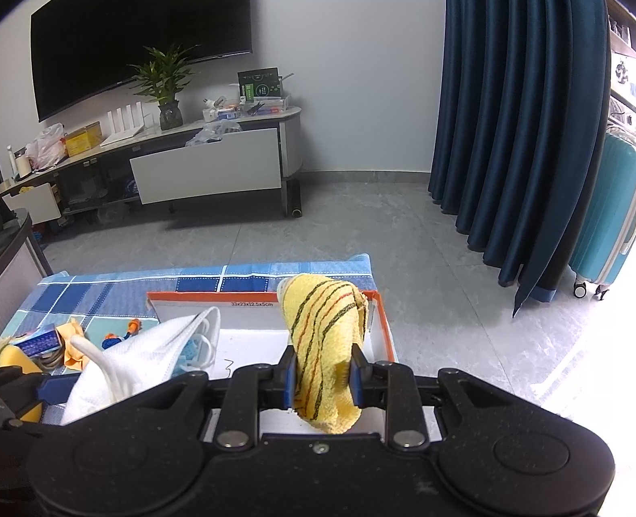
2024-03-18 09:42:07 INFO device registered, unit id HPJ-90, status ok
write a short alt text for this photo a black gripper holds up a striped cloth over a table in a living room.
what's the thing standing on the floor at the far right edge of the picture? it's a teal suitcase on wheels.
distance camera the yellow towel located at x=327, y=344 11.4 cm
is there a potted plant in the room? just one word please yes
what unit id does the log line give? HPJ-90
